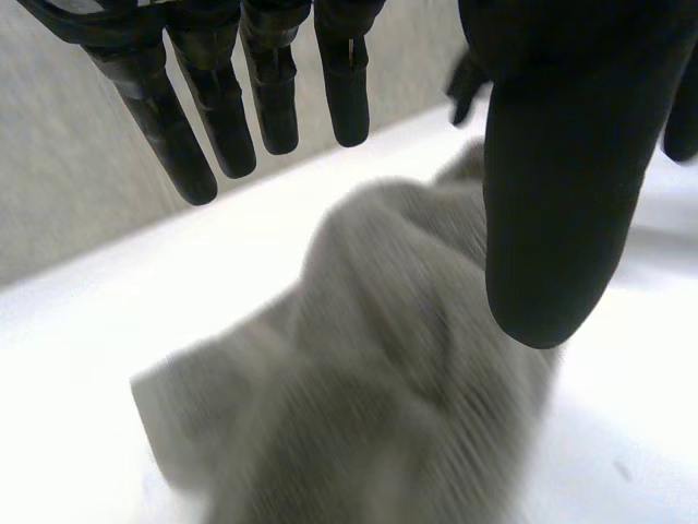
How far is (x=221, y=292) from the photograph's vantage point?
424 mm

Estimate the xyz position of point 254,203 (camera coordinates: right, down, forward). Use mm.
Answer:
(-146, -95, 655)

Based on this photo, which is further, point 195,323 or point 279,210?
point 279,210

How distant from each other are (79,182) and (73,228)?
0.07 meters

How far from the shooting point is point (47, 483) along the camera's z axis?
25.3cm

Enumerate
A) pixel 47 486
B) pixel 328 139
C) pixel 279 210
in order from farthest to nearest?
pixel 328 139 → pixel 279 210 → pixel 47 486

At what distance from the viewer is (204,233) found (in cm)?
58.7

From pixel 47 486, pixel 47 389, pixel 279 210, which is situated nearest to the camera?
pixel 47 486

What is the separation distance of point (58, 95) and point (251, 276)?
1.317 feet

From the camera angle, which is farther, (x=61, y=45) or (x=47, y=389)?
(x=61, y=45)

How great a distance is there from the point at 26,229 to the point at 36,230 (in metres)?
0.01

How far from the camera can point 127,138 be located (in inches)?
24.88

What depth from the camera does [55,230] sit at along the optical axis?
24.08 inches

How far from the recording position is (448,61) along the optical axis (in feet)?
3.10

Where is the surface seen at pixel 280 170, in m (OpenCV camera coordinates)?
(-0.126, -0.173, 0.782)

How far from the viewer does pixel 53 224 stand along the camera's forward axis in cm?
60.8

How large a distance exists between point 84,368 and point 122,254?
276mm

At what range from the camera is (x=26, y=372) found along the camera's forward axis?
1.227 ft

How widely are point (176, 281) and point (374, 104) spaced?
0.57 meters

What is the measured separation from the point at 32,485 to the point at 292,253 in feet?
0.94

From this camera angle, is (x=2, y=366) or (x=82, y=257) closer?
(x=2, y=366)

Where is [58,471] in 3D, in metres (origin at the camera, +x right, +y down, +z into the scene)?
(-0.179, 0.126, 0.260)

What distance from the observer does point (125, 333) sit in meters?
0.39
